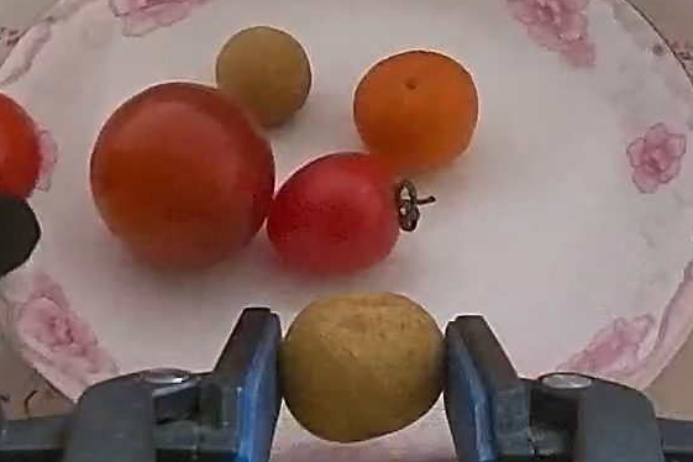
Looking at the yellow-brown round fruit at (360, 358), would the red tomato at (180, 169) have to come closer to the camera or go farther from it to end up there?
=> closer
Going by the photo, to move the yellow-brown round fruit at (360, 358) to where the flowered white plate at (579, 214) is, would you go right or left?
=> right
Compared with the yellow-brown round fruit at (360, 358), is the red tomato at (180, 169) on the right or the left in the picture?
=> left
Looking at the picture, would you say the red tomato at (180, 169) is left or right of the orange tomato at (414, 108)?
=> left
